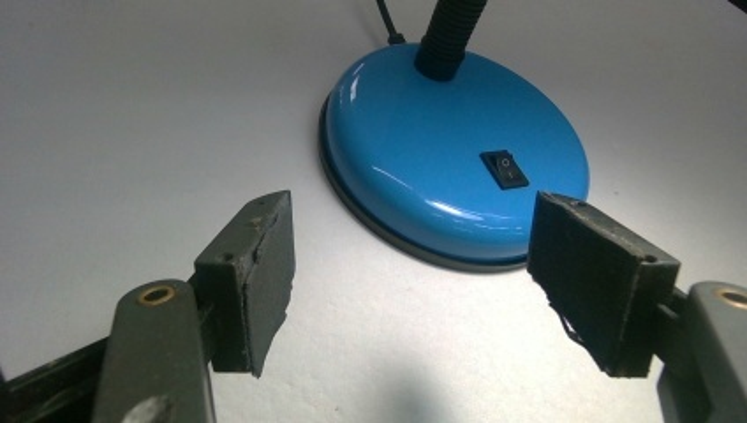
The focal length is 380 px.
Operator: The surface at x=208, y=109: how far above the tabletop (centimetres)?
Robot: 0.0 cm
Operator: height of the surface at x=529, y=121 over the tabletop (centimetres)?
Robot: 2.6 cm
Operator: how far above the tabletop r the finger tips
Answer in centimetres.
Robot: 4.6 cm
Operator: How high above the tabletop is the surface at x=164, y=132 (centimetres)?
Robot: 0.0 cm
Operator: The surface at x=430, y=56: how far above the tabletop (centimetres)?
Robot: 3.5 cm
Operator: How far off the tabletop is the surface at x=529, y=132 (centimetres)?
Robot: 2.6 cm
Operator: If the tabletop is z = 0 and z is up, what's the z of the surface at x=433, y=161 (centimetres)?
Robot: 2.4 cm
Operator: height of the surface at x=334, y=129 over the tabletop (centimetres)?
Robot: 1.8 cm
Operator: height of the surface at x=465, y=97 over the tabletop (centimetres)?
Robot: 2.6 cm
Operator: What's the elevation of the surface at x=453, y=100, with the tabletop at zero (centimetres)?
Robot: 2.6 cm
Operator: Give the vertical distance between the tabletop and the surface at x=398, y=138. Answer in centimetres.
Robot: 2.4 cm
